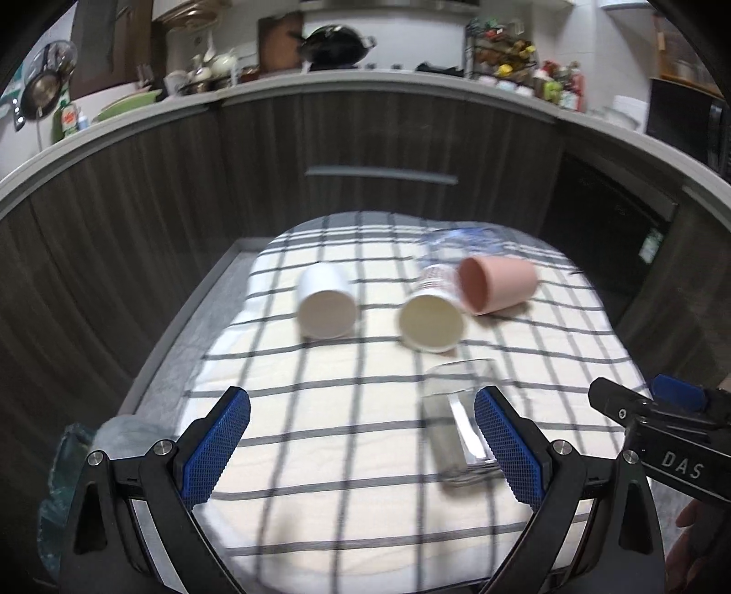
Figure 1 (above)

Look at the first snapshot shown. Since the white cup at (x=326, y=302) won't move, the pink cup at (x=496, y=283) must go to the left in the image to meet it.
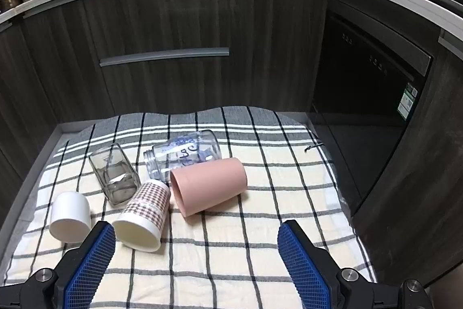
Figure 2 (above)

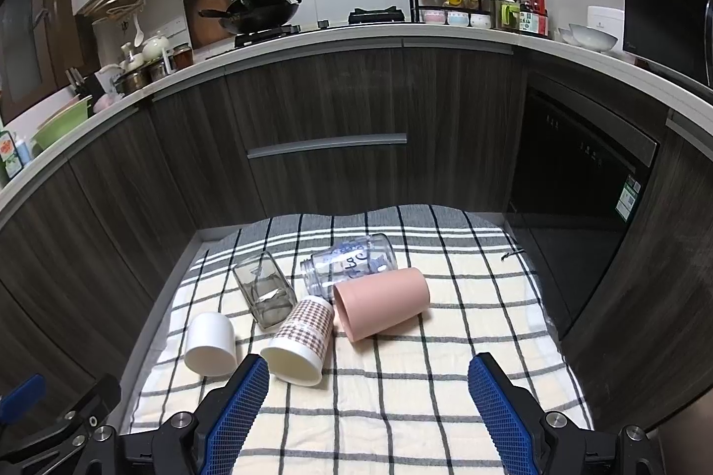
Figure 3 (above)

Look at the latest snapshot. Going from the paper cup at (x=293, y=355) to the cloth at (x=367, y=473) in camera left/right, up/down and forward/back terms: 0.077 meters to the right, 0.120 meters down and 0.038 meters back.
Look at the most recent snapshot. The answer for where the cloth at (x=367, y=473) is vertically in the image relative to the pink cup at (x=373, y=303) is down.
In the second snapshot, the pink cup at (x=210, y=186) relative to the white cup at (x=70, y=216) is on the right.
